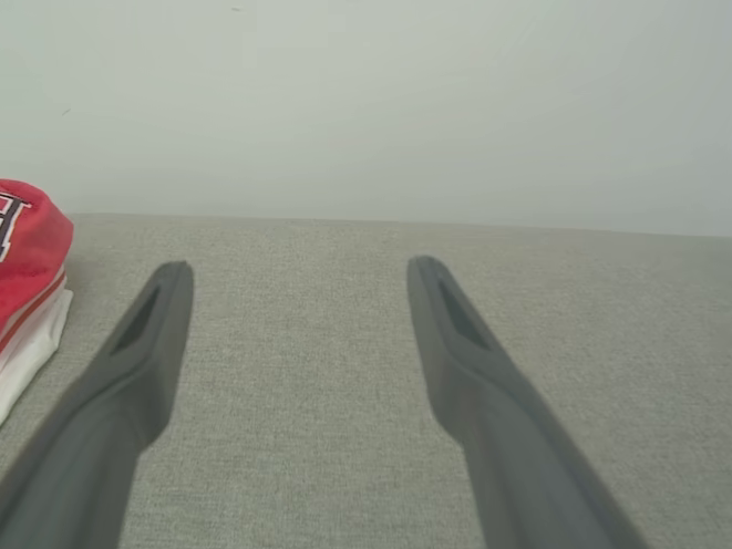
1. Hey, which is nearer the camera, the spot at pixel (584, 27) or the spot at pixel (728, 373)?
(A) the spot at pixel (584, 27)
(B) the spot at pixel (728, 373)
B
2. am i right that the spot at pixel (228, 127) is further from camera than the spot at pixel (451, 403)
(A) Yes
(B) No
A
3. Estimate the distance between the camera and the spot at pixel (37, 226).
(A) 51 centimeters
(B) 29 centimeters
B
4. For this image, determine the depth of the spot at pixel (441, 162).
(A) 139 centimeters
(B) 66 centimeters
B
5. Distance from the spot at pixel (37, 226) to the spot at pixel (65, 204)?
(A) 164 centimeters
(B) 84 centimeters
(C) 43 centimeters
C
